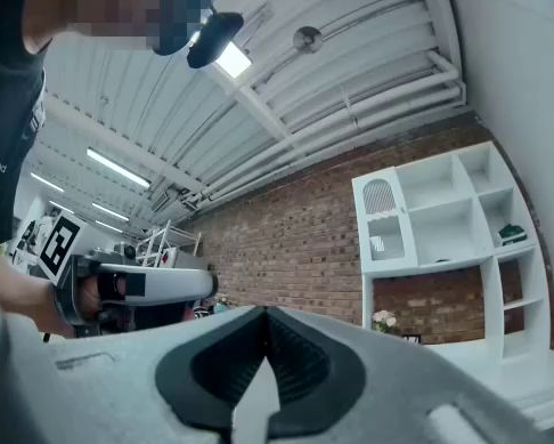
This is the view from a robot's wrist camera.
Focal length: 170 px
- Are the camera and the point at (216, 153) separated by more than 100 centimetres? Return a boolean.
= true
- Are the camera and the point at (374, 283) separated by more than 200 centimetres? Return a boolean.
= false
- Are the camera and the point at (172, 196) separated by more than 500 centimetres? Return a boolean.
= false
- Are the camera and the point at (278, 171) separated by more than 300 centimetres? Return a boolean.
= false
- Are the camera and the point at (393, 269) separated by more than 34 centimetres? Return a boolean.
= true
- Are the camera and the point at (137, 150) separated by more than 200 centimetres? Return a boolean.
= true
